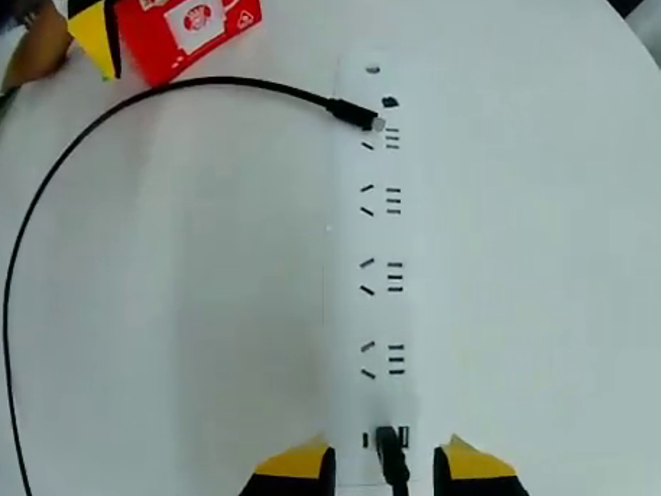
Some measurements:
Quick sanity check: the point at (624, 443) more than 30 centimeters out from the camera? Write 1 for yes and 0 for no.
0

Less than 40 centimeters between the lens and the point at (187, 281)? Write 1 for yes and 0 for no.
1

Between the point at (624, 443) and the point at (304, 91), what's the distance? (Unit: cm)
34.7 centimeters

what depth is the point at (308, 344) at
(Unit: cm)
14.3 centimeters

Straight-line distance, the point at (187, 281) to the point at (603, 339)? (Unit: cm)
26.3 centimeters

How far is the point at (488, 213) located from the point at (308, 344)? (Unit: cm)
12.2 centimeters

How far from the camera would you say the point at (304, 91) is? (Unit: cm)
17.3 centimeters

